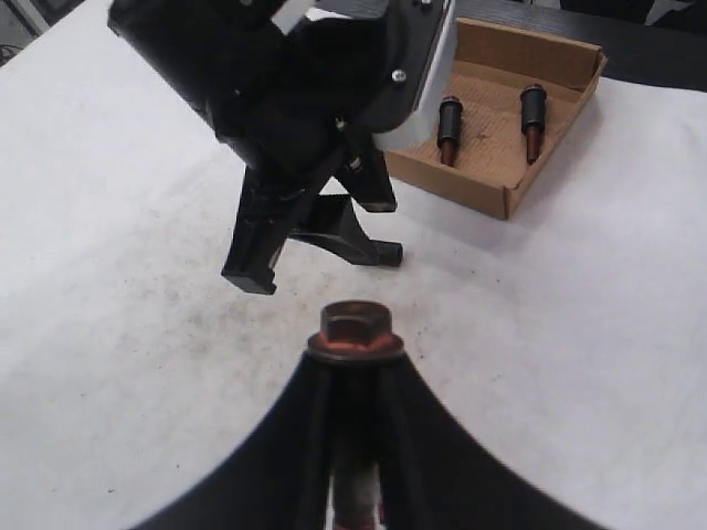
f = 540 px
I'm trying to figure out how much farther back the cardboard box near (x=502, y=200) is than the rusty bolt near (x=355, y=327). Any idea (metres)?
Answer:
0.269
Find the depth of the spot at pixel (x=392, y=199). (Unit: metres)
Answer:
0.343
Compared with the spot at pixel (x=42, y=332), is the spot at pixel (x=264, y=378) farther from the camera? Answer yes or no.
Answer:
no
how far away is the spot at pixel (x=552, y=97) from the camera in this shot
(Unit: metres)
Answer:
0.451
Please report the distance between the lens and the spot at pixel (x=180, y=180). (Unit: metres)
Answer:
0.506
The spot at pixel (x=82, y=457) and the spot at pixel (x=309, y=28): which is further from the camera?
Answer:
spot at pixel (x=82, y=457)
What's the 3D distance the rusty bolt near (x=355, y=327) to the cardboard box near (x=502, y=200) (metres)?
Answer:
0.291
